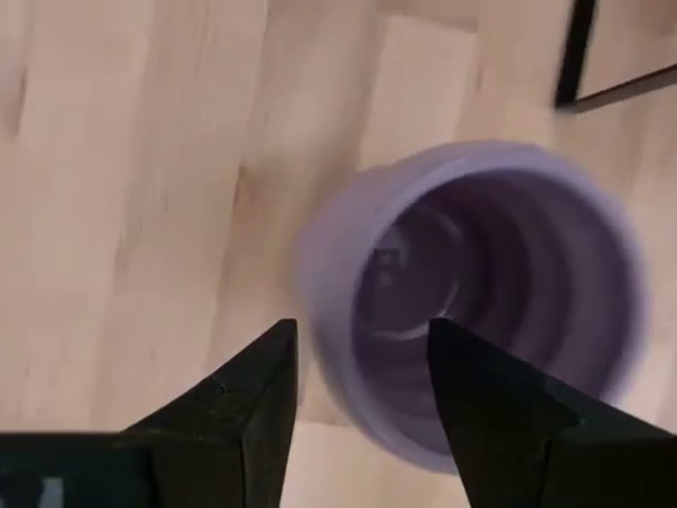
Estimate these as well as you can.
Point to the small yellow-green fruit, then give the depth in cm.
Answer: I can't answer that: there isn't a small yellow-green fruit in the photo.
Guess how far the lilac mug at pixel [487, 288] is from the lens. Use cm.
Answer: 18.0 cm
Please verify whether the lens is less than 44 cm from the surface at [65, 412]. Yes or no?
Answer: yes
